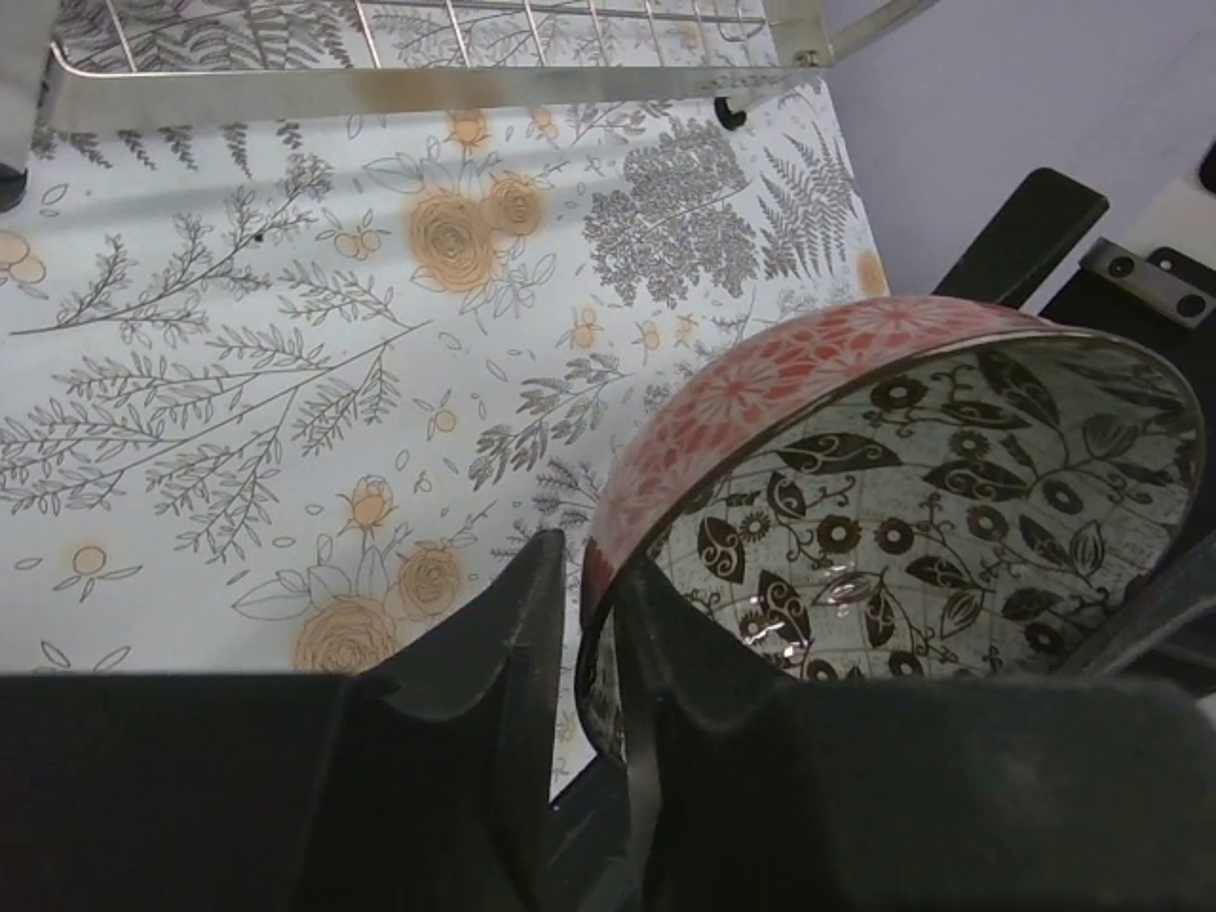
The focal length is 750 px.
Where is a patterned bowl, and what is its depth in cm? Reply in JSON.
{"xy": [905, 485], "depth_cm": 17.7}
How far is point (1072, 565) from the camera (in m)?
0.16
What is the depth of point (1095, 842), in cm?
3.0
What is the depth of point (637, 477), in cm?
12.0
